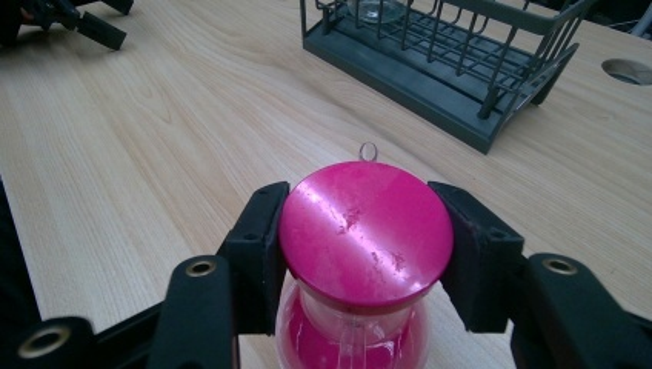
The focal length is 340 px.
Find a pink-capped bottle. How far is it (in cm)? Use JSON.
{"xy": [365, 231], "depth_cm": 7.6}
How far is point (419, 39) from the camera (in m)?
0.317
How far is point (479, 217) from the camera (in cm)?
7.7
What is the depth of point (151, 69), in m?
0.349
